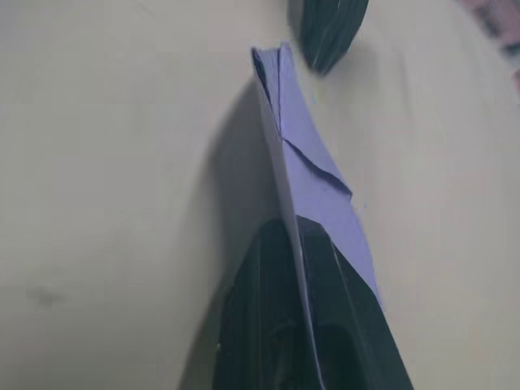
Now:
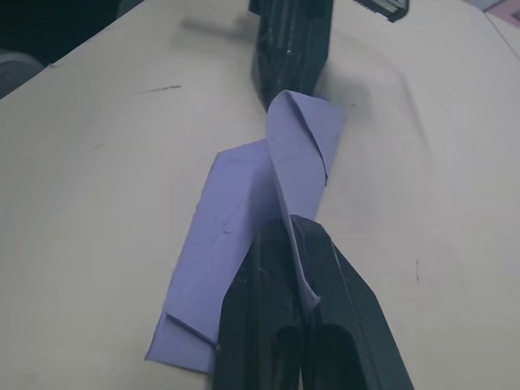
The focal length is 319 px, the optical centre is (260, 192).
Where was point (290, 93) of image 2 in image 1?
moved
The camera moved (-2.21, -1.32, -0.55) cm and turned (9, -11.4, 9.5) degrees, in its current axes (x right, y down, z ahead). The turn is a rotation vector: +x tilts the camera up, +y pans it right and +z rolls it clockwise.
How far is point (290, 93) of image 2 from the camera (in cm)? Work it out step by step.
Same point in image 1: it moved, so can't triangulate
Depth by eye ≈ 13.0 cm
